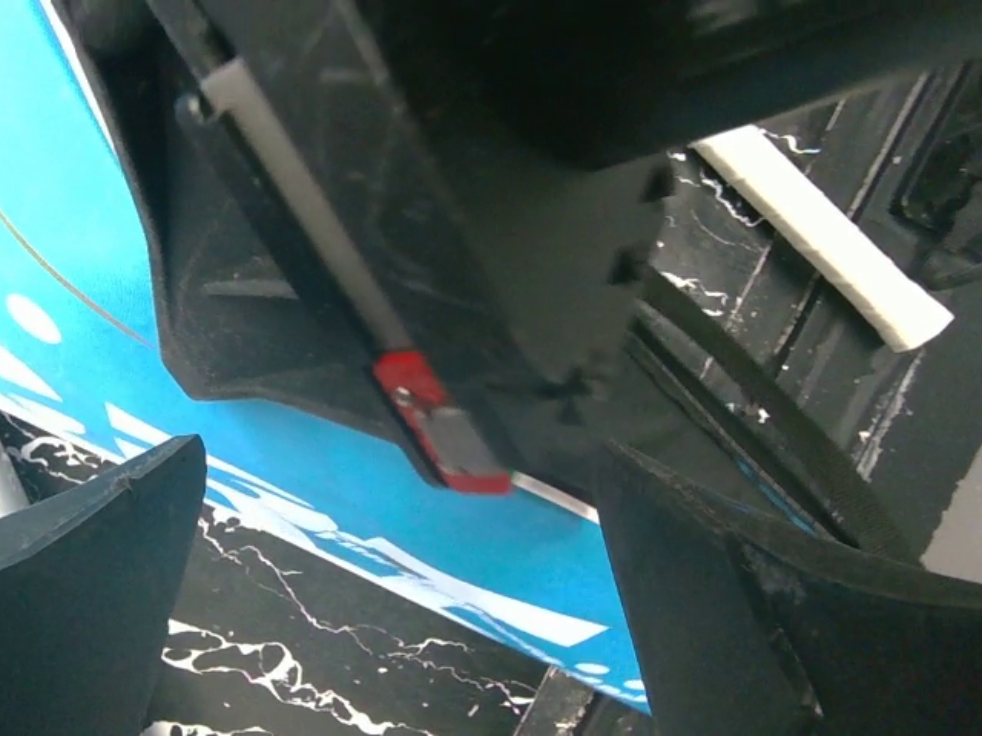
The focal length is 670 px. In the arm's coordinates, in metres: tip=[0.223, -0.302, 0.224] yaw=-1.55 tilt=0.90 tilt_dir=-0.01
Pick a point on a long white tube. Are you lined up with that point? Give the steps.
Long white tube: at (904, 313)
Going straight down, the gripper lands at: (387, 415)
Error right in the image ≈ 0.262 m
Error up in the image ≈ 0.055 m
Image right, in the arm's axes = (cos(yaw), sin(yaw)) = (cos(-1.55), sin(-1.55)) = (0.021, -1.000)
Image up, in the arm's axes = (-sin(yaw), cos(yaw)) = (1.000, 0.021)
Move = error right × image right + error up × image up = 0.262 × (0.021, -1.000) + 0.055 × (1.000, 0.021) = (0.061, -0.261) m
Goal = tip + move = (0.223, -0.302) + (0.061, -0.261) = (0.284, -0.563) m
Length of the move = √(0.061² + (-0.261)²) = 0.268 m
Lined up (within 0.02 m)? 0.268 ≥ 0.02, so no
